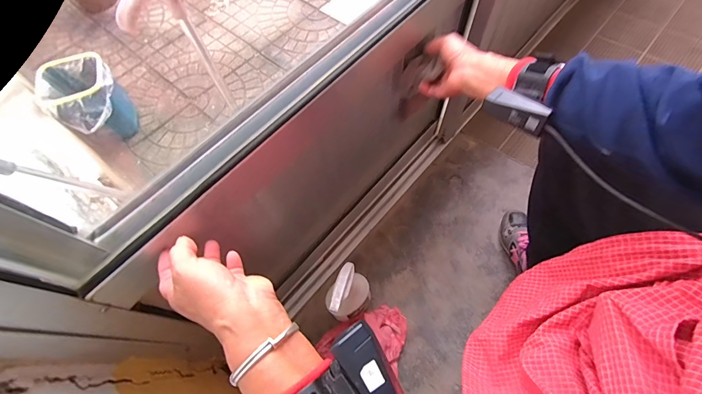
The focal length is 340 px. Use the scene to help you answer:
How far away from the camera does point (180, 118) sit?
4.638 ft

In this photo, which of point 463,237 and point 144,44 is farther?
point 144,44

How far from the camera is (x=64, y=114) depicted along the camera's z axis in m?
1.185

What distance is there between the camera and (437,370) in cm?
68.4

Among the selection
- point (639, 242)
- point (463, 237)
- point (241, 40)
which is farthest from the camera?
point (241, 40)

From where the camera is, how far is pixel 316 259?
0.794m

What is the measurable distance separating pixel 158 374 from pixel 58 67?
1322mm

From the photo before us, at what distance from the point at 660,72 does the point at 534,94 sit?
0.105 m

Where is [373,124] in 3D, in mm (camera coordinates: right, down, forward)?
(53, -169, 790)

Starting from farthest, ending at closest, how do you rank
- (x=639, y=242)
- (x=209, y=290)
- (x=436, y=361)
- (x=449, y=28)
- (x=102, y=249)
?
(x=436, y=361) → (x=449, y=28) → (x=639, y=242) → (x=102, y=249) → (x=209, y=290)

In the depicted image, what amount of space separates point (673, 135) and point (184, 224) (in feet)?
1.527

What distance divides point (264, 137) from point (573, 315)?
1.385 ft

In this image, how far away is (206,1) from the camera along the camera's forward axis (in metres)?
1.758

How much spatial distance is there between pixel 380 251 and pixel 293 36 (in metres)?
1.253

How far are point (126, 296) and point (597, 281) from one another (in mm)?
526

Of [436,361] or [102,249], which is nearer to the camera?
[102,249]

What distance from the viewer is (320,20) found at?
1644 mm

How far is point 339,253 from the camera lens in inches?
31.74

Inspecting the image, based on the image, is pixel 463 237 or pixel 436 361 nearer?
pixel 436 361

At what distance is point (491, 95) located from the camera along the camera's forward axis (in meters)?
0.384

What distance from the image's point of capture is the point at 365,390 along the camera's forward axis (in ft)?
0.790

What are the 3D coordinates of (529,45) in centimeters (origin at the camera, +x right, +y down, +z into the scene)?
(59.6, -50.7, 113.3)

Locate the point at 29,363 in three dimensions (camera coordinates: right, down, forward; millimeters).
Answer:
(-281, 146, 297)
